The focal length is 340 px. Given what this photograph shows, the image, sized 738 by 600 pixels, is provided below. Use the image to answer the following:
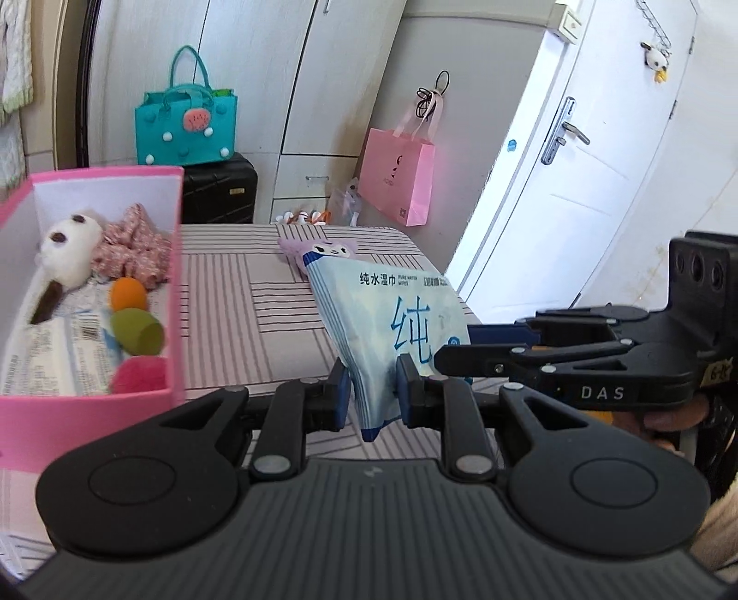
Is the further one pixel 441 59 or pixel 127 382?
pixel 441 59

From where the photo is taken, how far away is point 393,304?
15.6 cm

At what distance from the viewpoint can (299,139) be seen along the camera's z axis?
1172mm

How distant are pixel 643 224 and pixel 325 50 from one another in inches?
60.29

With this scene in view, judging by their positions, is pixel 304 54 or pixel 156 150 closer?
pixel 156 150

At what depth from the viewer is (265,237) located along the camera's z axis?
45.9 cm

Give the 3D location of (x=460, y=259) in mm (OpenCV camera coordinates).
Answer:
(263, -76, 996)

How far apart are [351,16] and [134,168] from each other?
104.4cm

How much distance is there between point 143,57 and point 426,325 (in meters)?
1.107

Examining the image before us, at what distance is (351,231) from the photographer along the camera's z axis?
0.542 metres

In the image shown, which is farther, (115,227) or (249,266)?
(249,266)

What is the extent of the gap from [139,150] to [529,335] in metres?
0.984

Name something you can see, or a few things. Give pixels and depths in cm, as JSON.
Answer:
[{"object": "pink box", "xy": [92, 406], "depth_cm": 11.5}, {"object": "hanging pink paper bag", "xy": [399, 175], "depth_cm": 103.5}, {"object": "white door", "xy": [576, 160], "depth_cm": 91.0}]

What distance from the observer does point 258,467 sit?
0.186ft

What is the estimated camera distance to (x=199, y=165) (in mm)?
878

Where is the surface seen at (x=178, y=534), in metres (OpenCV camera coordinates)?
(-0.029, 0.038, 0.036)

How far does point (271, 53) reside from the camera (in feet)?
2.954

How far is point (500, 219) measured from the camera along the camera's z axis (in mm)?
949
